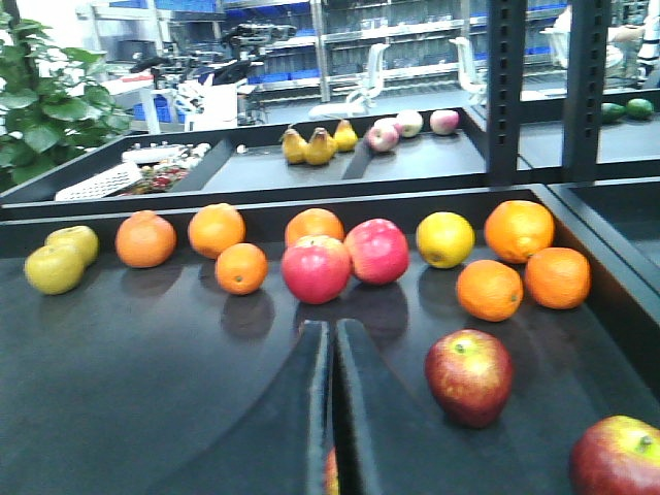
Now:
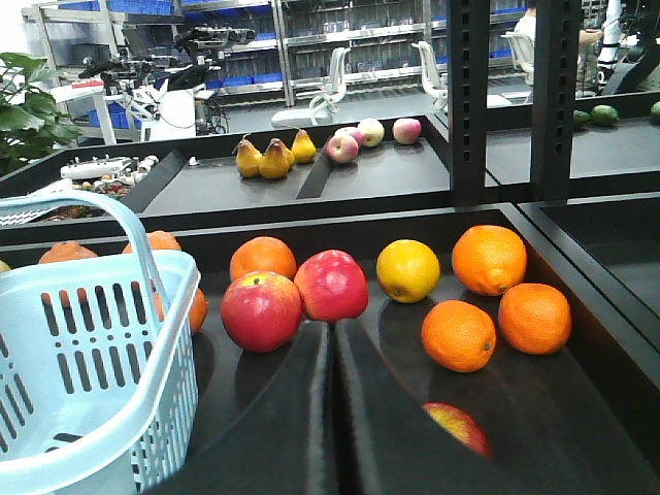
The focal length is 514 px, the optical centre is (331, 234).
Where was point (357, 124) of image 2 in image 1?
[396, 115]
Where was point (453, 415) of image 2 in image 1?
[482, 337]
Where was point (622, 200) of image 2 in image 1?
[646, 182]
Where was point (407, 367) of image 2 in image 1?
[443, 317]
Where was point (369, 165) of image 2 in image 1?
[408, 153]
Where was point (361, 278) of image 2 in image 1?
[403, 243]
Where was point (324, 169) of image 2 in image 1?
[365, 156]
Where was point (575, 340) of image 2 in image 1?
[594, 298]
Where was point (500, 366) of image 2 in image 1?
[525, 317]
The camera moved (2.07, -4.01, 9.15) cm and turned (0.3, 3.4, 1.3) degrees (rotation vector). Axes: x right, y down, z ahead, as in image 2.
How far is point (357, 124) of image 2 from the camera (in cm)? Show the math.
Same point in image 1: (396, 115)
Lens distortion: small
With the camera's turn undone = (396, 115) rotated by (-0.3, -3.4, -1.3) degrees = (362, 117)
Disparity in y = 117 - 124 = -7 px, too small to triangulate
Estimated depth ≈ 152.2 cm
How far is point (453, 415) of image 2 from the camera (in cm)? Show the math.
Same point in image 1: (482, 337)
Lens distortion: small
With the camera's turn undone = (482, 337) rotated by (-0.3, -3.4, -1.3) degrees = (452, 335)
Disparity in y = 335 - 415 = -80 px
Pixels from centre = 335 - 234 = 101 px
Depth = (focal length * move down - pixels from centre * move ahead) / disparity = (514 * (-4.01) - 101 * 9.15) / (-80) = (-2061.14 - 924.15) / (-80) = -2985.29 / (-80) = 37.3 cm
